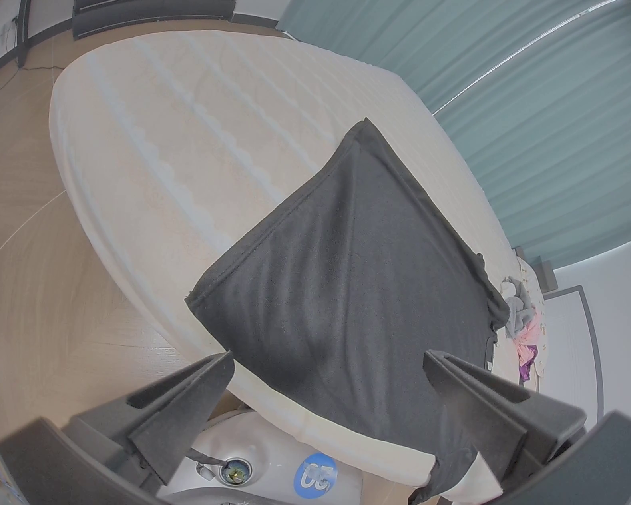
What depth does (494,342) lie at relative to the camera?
408 millimetres

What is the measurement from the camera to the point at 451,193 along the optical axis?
1.796 ft

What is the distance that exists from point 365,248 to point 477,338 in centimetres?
36.4

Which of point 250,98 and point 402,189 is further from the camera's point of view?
point 402,189

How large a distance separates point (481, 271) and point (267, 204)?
49.0cm

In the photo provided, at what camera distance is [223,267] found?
163 mm

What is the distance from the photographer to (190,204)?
164 mm

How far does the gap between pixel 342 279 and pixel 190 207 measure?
0.525ft

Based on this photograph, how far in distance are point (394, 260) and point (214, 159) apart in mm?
247

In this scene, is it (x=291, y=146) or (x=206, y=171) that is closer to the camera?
(x=206, y=171)

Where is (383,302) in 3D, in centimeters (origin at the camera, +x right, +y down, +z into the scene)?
(8.0, 6.0, 23.5)

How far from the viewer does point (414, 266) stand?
0.291m

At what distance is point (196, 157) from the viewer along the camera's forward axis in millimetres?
177

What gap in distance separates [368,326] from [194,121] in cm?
29.5

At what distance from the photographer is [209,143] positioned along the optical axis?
18.8cm

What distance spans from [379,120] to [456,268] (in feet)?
1.273

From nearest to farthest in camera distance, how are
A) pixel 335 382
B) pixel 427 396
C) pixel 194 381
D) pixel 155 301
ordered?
pixel 194 381 < pixel 155 301 < pixel 335 382 < pixel 427 396

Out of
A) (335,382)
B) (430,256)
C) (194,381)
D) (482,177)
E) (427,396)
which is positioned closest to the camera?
(194,381)

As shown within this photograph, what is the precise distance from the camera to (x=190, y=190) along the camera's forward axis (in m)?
0.166

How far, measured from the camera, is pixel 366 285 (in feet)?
0.755

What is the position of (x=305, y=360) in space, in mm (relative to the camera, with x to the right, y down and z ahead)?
(-10, 93, 168)

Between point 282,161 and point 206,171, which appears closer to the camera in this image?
point 206,171

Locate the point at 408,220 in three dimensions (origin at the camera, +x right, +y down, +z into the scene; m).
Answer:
(0.153, -0.053, 0.321)
